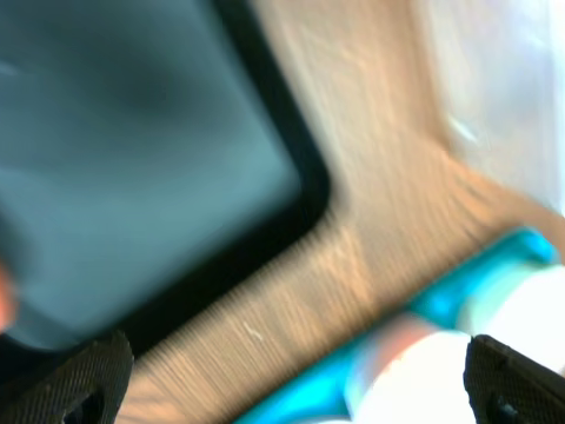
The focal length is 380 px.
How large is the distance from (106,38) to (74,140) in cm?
4.6

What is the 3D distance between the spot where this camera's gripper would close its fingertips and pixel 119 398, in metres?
0.044

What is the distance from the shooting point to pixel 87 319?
209mm

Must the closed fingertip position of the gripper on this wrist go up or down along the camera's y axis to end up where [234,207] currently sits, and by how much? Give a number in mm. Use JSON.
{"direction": "up", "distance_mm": 36}

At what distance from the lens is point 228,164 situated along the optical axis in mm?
206

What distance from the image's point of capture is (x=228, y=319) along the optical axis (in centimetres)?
24.8

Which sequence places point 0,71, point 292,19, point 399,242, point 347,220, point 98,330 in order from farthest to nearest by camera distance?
point 399,242 > point 347,220 > point 98,330 > point 292,19 > point 0,71

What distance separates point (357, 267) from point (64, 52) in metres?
0.214

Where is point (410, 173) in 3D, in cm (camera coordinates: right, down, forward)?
(8.9, -2.7, 26.2)

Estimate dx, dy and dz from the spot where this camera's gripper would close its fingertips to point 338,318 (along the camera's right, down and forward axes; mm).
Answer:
(40, 47, 195)

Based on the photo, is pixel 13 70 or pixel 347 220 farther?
pixel 347 220

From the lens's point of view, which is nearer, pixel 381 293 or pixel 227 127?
pixel 227 127

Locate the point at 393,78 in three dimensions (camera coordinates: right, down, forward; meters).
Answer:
(0.067, -0.080, 0.227)

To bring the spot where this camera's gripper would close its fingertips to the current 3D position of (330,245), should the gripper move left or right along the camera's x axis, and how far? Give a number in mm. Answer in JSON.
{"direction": "right", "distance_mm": 29}

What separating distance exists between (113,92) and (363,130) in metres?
0.138

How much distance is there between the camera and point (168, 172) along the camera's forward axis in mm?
195

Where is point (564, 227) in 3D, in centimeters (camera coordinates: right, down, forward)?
(29.0, 1.6, 37.7)

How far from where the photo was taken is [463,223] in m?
0.307

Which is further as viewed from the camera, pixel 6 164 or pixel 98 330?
pixel 98 330

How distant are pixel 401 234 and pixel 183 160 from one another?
17.0 cm

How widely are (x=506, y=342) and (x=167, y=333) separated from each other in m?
0.275

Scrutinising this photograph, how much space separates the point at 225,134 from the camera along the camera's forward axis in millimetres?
198

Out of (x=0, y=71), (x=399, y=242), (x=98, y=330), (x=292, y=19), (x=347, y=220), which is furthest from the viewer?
(x=399, y=242)

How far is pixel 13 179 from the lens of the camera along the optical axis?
0.170 m

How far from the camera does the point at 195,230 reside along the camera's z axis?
0.214m

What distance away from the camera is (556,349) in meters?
0.335

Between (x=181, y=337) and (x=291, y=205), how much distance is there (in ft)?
0.350
